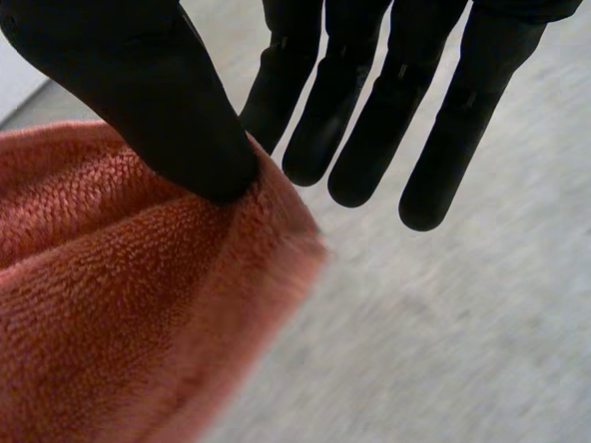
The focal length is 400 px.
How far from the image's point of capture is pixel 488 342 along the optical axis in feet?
1.938

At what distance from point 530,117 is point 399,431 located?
0.583 metres

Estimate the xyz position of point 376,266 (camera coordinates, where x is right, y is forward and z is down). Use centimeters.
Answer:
(13.4, 64.7, 7.5)

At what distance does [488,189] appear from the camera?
0.671 meters

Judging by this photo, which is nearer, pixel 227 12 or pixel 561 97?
pixel 561 97

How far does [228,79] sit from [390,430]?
0.690 m

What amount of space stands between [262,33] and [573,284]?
0.740 metres

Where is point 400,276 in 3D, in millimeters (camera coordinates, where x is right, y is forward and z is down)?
(171, 638, 90)

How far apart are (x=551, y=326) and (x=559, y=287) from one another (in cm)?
6.3

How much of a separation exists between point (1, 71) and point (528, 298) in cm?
108.9

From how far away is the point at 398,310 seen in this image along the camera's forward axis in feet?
2.036

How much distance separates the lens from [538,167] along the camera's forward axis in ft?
2.207

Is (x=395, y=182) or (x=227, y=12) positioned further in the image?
(x=227, y=12)

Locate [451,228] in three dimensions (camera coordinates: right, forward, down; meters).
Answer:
(0.262, 0.656, 0.013)

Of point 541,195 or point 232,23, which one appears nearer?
point 541,195

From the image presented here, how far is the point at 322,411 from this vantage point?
0.583 metres

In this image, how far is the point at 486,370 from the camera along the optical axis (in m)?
0.578

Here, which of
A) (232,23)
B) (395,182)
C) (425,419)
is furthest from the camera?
(232,23)

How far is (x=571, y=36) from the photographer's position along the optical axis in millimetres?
746

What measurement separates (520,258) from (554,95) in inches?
12.92

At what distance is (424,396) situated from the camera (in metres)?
0.574

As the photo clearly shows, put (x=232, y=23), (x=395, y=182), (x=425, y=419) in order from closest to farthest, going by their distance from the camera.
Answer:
1. (x=425, y=419)
2. (x=395, y=182)
3. (x=232, y=23)

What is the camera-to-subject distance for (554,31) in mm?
753
